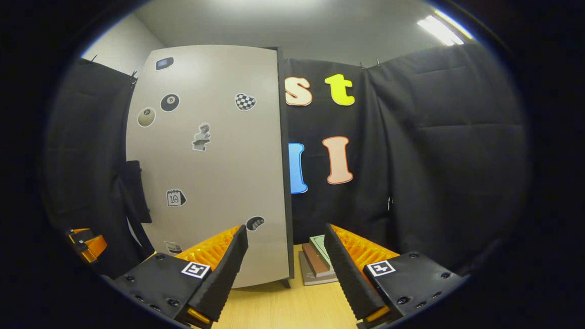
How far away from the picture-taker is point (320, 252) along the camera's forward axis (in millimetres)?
599

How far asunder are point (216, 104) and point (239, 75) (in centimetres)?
9.9

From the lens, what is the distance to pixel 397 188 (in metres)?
0.758

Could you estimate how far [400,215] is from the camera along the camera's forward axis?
714 mm

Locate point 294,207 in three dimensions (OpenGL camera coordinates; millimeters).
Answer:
(12, -277, -882)

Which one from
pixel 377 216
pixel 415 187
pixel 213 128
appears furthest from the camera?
pixel 377 216

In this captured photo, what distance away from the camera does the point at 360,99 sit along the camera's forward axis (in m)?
0.951

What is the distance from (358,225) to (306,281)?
0.583m

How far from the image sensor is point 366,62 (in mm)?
958

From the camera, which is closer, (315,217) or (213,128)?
(213,128)

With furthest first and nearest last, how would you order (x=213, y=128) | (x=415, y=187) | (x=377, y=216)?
(x=377, y=216)
(x=415, y=187)
(x=213, y=128)

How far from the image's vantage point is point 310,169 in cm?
90.1

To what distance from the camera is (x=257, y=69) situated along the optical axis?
1.049 feet

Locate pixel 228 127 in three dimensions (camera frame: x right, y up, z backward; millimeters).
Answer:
(-129, 85, -298)

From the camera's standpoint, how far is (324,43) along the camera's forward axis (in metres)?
0.958

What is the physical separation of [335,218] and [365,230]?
250 millimetres

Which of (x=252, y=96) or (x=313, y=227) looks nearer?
(x=252, y=96)

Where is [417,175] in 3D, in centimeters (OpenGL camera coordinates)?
(64.9, -7.0, -65.2)

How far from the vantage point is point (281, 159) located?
353 mm

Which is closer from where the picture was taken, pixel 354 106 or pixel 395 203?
pixel 395 203

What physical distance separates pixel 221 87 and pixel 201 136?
0.423 feet

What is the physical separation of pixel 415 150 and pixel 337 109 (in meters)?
0.549

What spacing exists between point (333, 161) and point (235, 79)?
2.454ft
